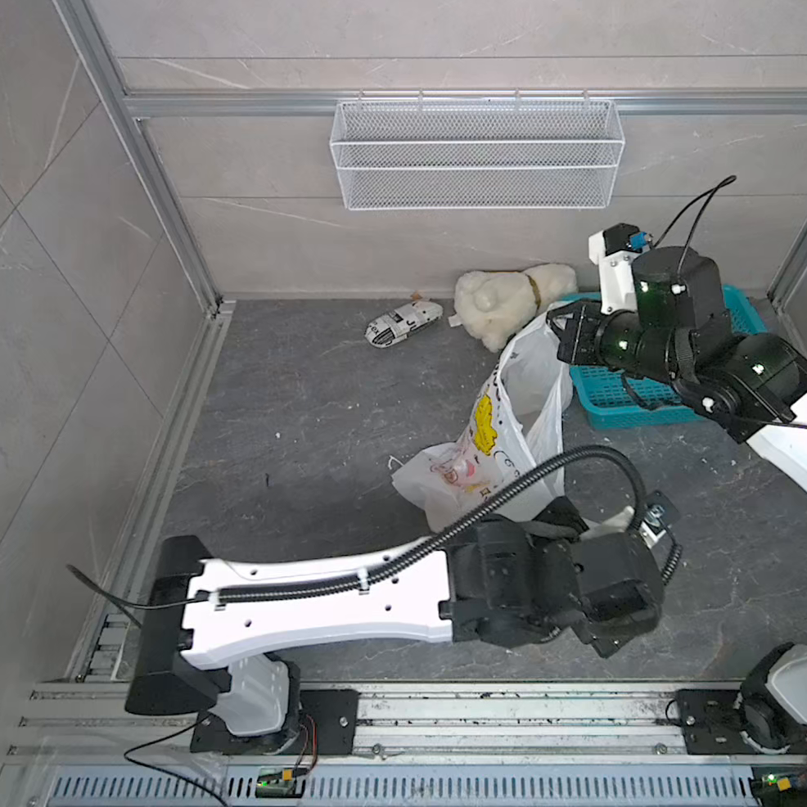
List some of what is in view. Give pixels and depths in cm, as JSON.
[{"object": "white wire mesh basket", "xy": [568, 160], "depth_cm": 90.3}, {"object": "small white toy car", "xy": [394, 326], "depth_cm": 113.7}, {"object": "white plush bear toy", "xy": [492, 306], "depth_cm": 106.4}]
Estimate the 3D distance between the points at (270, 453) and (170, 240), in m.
0.46
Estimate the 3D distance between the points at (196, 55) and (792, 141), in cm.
96.2
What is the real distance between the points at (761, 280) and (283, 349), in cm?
99.0
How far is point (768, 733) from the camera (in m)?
0.65
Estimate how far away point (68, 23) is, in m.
0.83
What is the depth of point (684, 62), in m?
0.90
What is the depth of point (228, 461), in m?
1.00
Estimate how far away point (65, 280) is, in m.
0.84
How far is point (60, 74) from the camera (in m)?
0.84
